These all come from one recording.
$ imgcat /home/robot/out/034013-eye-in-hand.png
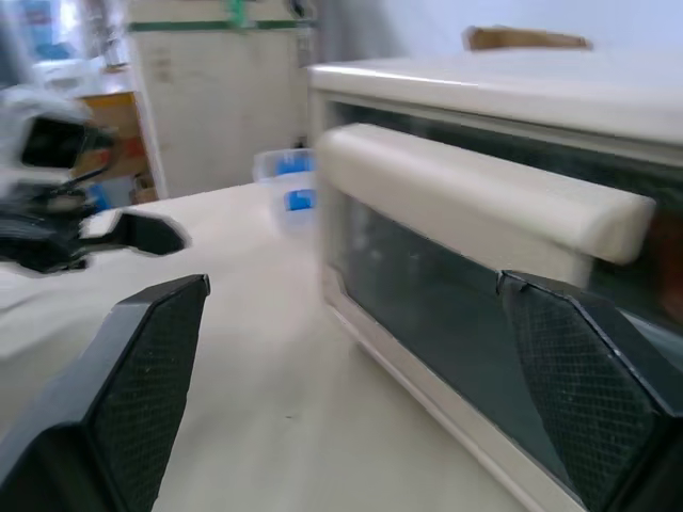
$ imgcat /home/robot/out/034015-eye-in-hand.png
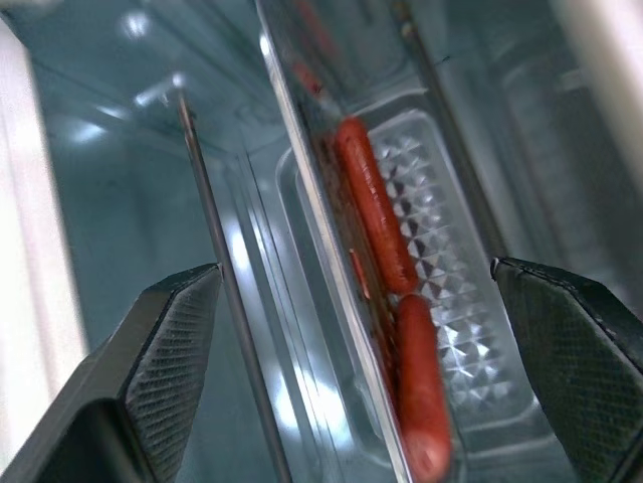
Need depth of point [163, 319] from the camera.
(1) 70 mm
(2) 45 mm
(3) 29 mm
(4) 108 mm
1
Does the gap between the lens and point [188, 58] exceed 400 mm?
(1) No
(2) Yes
1
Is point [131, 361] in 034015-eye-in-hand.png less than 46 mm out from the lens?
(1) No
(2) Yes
1
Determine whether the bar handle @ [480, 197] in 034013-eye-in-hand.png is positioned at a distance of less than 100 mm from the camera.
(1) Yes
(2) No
2
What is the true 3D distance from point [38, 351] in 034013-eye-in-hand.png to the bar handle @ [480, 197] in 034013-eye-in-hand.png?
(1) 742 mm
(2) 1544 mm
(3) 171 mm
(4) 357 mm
4
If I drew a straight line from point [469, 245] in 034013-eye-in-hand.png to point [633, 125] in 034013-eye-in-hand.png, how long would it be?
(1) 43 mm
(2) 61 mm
2
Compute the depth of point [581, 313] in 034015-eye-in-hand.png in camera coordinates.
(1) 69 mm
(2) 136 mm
1
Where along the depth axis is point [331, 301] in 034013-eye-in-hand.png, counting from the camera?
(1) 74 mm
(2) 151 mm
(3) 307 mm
3
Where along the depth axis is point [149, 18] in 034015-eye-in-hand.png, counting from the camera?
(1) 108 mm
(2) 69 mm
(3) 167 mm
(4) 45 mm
3
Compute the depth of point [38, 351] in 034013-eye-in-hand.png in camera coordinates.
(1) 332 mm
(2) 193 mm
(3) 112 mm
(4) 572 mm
1
